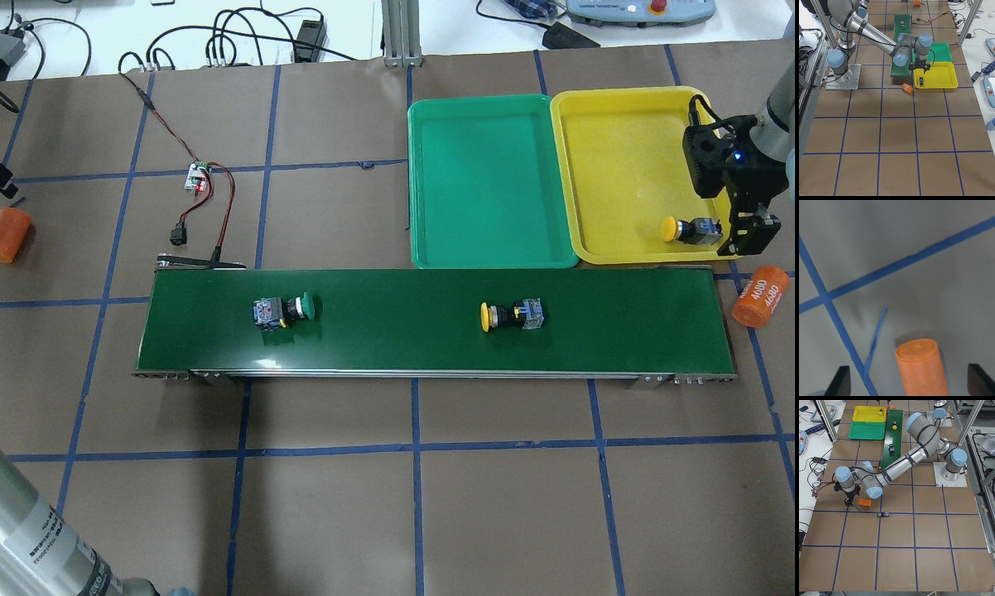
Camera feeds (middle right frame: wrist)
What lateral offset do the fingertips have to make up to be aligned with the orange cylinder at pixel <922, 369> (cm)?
1.6 cm right
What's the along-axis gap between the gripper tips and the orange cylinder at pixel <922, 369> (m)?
0.024 m
